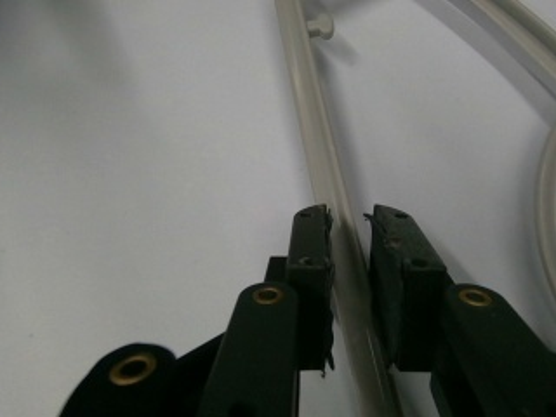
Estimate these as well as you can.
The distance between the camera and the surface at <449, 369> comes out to 2.5 in.
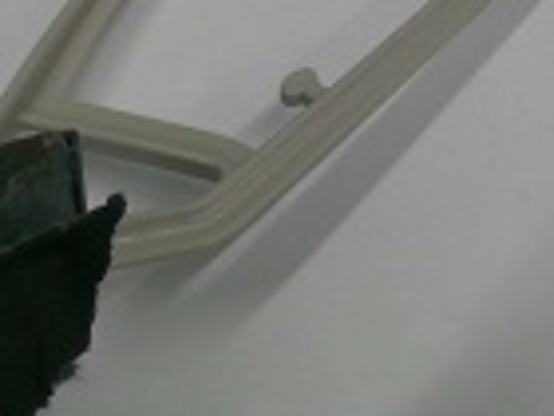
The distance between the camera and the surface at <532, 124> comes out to 8.4 in.
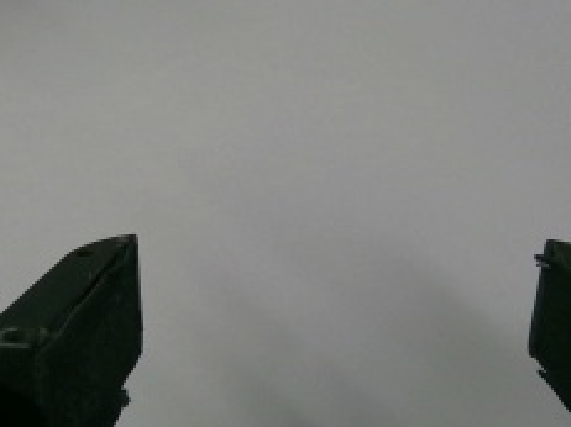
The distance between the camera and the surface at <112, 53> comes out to 10.7 in.
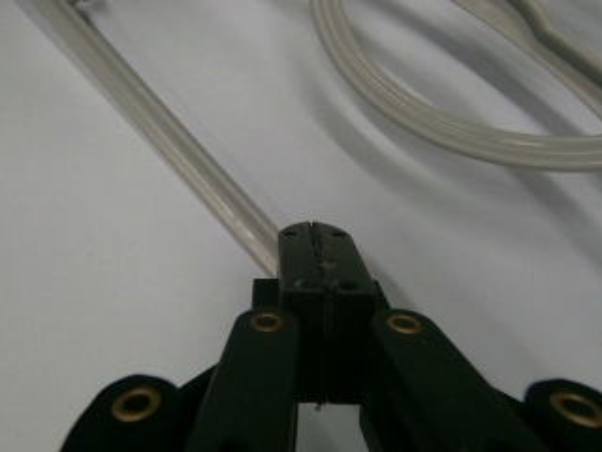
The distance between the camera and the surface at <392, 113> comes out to 5.4 in.
